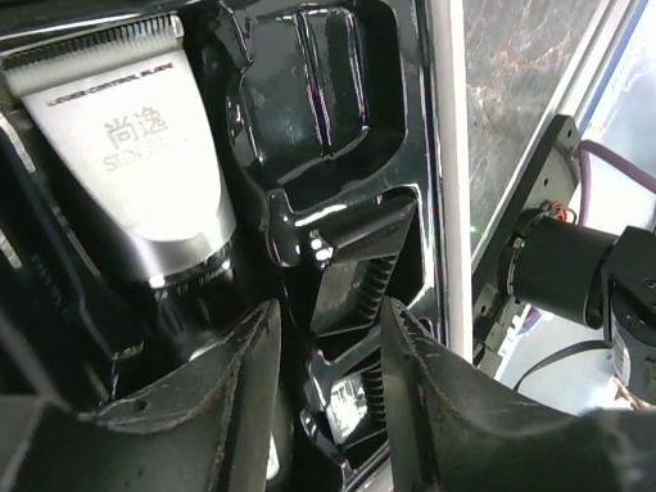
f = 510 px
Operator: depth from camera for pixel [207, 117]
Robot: 13.4 centimetres
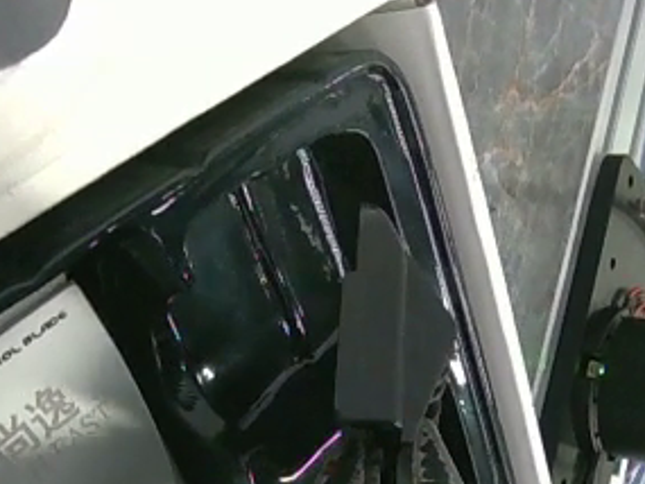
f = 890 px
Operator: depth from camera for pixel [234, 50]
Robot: 13.4 centimetres
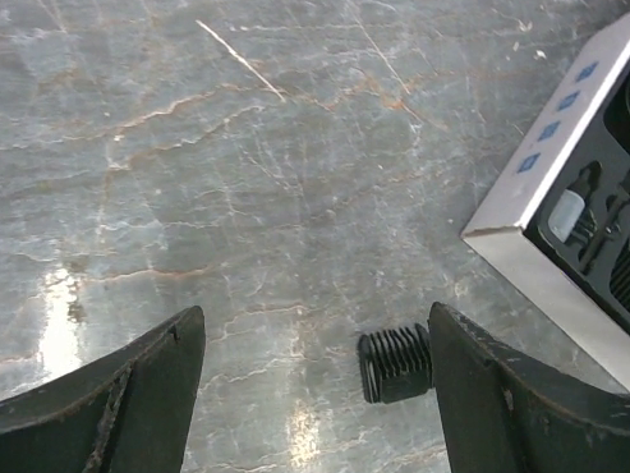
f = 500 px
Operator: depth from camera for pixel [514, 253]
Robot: 31.8 centimetres
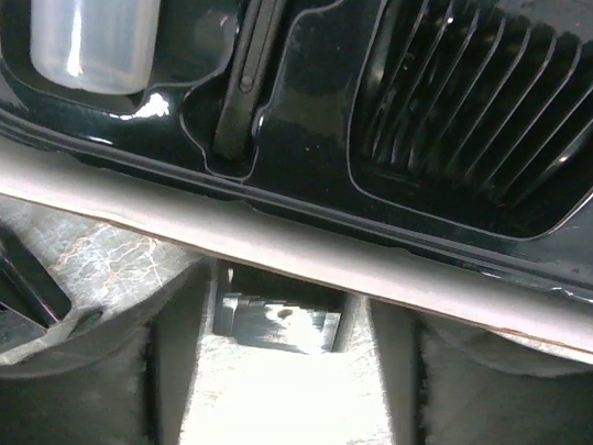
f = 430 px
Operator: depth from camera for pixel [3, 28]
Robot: 7.1 centimetres
